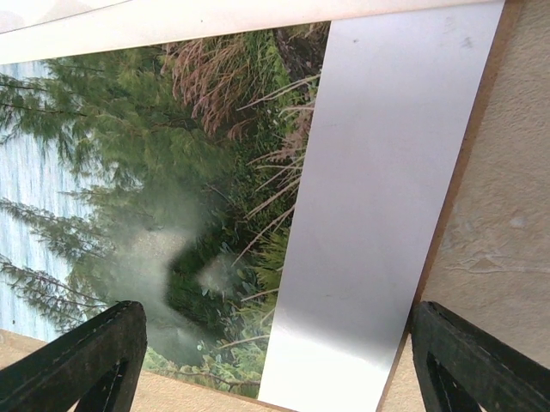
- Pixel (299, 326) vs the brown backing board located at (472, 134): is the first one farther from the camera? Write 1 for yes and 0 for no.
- 1
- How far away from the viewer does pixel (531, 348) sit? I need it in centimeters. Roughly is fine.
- 9cm
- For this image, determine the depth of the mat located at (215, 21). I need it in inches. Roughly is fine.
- 3in
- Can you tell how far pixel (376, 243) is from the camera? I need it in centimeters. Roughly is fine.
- 9cm
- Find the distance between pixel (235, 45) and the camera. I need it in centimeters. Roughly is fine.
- 9cm
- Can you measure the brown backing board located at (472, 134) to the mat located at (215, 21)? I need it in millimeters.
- 71mm
